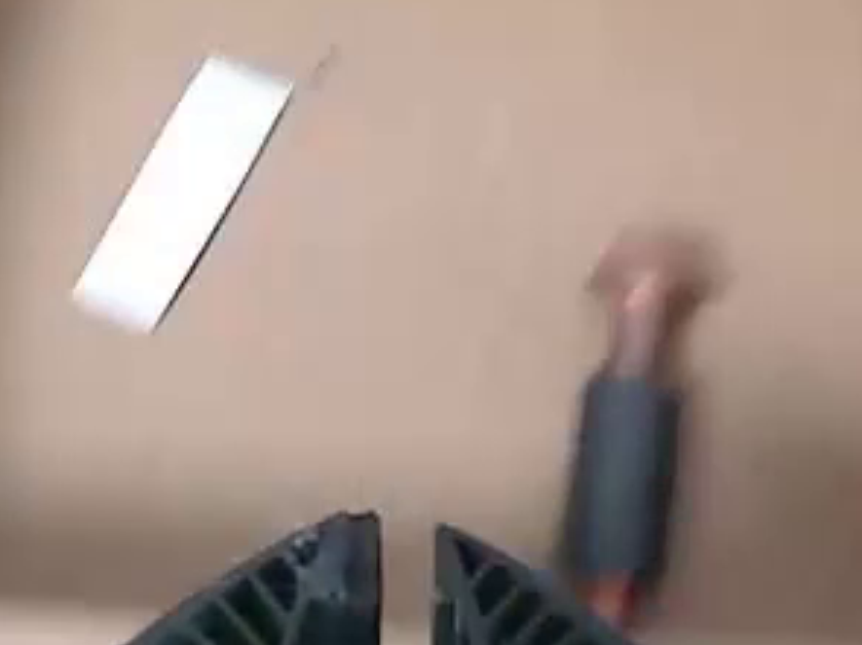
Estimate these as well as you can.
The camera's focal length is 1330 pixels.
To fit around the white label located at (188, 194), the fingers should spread 1.9 centimetres.
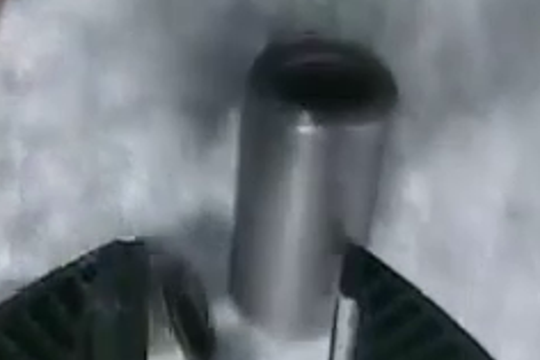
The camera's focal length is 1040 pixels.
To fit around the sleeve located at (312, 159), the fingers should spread 1.8 centimetres.
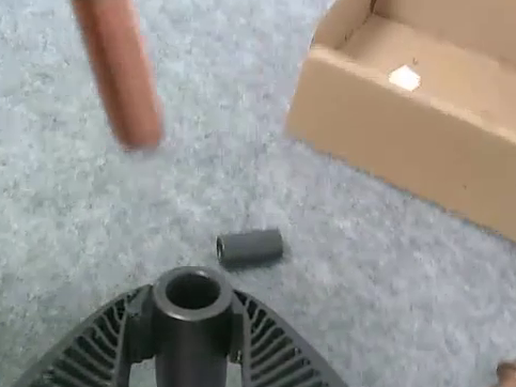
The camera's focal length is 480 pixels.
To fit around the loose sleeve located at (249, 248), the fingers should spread 1.9 centimetres.
